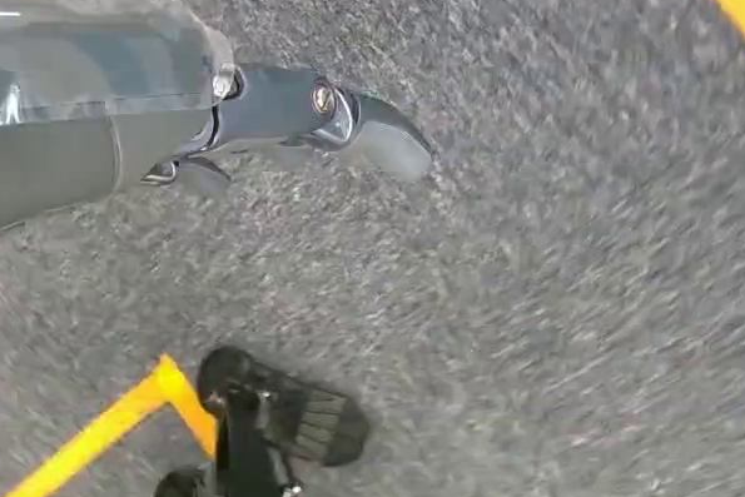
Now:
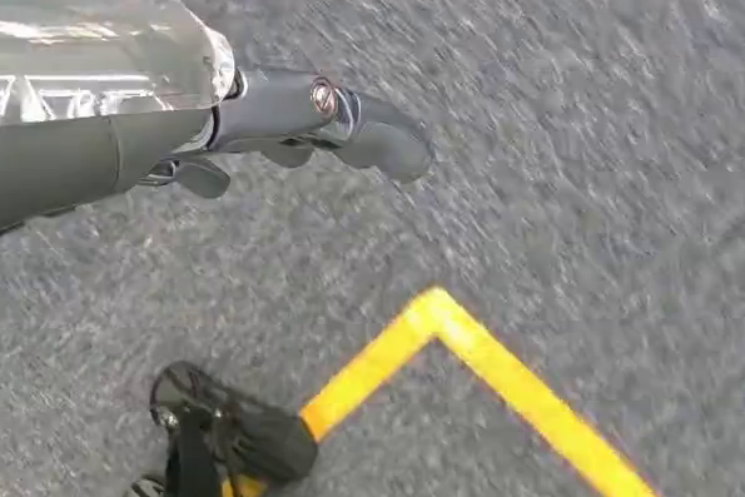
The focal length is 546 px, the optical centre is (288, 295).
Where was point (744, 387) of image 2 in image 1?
out of view
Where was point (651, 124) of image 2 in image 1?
out of view
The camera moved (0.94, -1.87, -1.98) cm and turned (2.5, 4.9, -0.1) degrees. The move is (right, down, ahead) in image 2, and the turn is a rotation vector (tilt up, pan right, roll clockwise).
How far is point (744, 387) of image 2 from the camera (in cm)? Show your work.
Match in image 1: out of view, so can't triangulate
Depth: about 58.3 cm
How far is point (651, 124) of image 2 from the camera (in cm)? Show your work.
Match in image 1: out of view, so can't triangulate
Depth: about 57.3 cm
